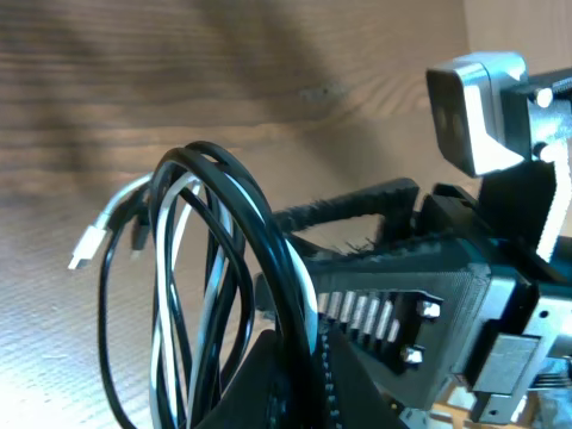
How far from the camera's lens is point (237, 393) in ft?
0.210

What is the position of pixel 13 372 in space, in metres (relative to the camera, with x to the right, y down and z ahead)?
(-0.170, 0.099, 0.248)

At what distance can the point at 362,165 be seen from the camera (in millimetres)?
511

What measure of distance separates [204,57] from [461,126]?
0.886 ft

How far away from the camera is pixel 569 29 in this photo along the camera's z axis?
0.669m

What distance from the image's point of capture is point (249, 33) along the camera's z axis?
0.384m

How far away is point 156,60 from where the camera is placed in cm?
31.7

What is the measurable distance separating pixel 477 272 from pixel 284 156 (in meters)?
0.309

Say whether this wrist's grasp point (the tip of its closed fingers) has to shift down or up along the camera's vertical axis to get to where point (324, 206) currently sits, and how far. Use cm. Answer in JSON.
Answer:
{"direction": "up", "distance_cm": 3.8}

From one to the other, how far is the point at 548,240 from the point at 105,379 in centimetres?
28.8

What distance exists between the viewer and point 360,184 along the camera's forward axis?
19.89 inches

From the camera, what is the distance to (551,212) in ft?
0.440

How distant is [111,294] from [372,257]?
22.4cm

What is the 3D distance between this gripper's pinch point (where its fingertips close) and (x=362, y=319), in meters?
0.050

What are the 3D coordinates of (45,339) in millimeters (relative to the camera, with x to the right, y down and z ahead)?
(-158, 82, 259)

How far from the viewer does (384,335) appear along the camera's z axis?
13.9 centimetres

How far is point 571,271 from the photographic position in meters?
0.150

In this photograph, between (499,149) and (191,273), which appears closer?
(499,149)

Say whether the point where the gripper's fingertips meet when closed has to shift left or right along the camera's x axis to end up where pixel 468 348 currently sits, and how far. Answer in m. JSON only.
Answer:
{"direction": "right", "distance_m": 0.059}

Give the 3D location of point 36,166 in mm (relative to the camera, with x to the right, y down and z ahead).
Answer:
(-163, -32, 258)

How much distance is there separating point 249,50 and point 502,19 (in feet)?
2.033

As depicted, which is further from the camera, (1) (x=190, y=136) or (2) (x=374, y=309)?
(1) (x=190, y=136)

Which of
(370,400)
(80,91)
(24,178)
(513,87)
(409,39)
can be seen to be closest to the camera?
(370,400)

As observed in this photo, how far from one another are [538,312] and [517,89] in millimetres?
73

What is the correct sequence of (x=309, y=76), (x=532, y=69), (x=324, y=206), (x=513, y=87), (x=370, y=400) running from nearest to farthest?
(x=370, y=400) < (x=513, y=87) < (x=324, y=206) < (x=309, y=76) < (x=532, y=69)

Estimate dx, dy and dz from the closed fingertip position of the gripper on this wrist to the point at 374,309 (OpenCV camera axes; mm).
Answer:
(28, 0, 41)

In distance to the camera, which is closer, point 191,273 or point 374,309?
point 374,309
